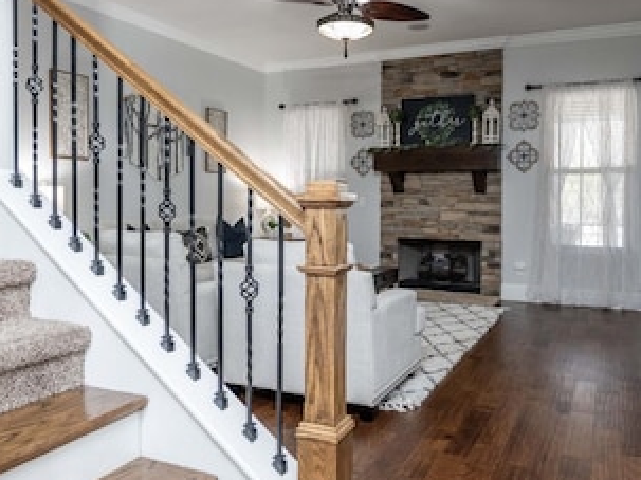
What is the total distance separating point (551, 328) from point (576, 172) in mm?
1911

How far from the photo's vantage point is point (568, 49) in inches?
232

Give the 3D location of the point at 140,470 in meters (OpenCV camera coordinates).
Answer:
(-0.48, 0.63, 1.69)

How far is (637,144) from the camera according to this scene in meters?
5.55

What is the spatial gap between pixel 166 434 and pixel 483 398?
2119 mm

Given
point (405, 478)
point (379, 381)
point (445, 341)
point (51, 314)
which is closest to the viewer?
point (51, 314)

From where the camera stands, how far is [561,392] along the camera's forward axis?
3357mm

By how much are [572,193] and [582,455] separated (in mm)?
3989

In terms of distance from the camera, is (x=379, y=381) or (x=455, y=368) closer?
(x=379, y=381)

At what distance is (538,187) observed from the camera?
611cm

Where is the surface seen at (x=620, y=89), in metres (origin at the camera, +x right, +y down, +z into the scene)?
(3.15, -1.57, 5.58)

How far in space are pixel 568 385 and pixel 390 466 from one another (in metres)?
1.54

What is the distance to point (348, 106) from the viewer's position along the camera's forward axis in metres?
7.22

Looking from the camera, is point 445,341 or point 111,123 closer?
point 445,341

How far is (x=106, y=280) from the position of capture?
1907 mm

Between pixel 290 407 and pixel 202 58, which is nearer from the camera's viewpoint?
pixel 290 407

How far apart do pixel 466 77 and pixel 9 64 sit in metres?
5.29

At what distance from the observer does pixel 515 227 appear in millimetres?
6308

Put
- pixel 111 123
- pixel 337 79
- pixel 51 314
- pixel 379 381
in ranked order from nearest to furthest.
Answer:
pixel 51 314, pixel 379 381, pixel 111 123, pixel 337 79

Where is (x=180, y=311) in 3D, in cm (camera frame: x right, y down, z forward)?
(-79, 41, 353)

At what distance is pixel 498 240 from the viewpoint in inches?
252

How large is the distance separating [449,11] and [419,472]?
4399mm

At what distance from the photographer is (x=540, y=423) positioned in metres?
2.91
